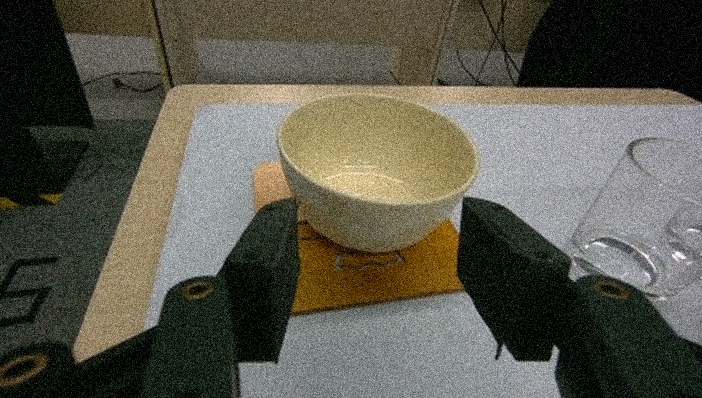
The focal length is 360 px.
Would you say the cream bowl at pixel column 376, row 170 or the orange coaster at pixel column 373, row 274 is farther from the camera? The cream bowl.
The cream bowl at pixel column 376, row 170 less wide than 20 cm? Yes.
